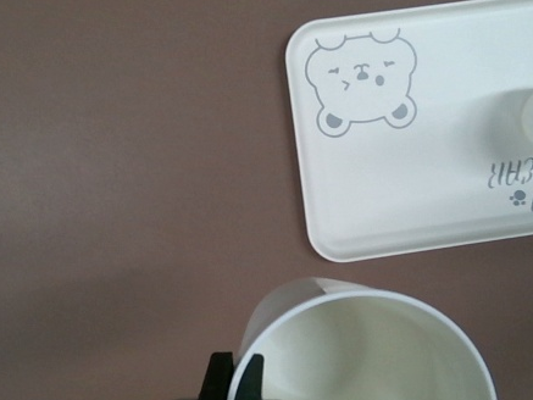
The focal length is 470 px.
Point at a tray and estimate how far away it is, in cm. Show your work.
Pixel: (420, 161)
Opposite edges: (447, 4), (478, 241)
Apparent span = √((478 − 447)² + (241 − 4)²) = 239 px
True span ≈ 22.2 cm
Depth = focal length × true span / apparent span = 470 × 22.2 / 239 = 43.7 cm
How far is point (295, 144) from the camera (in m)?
0.441
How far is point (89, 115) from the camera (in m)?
0.432
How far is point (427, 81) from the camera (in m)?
0.436
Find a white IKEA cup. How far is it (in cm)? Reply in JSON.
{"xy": [365, 354], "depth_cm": 20.6}
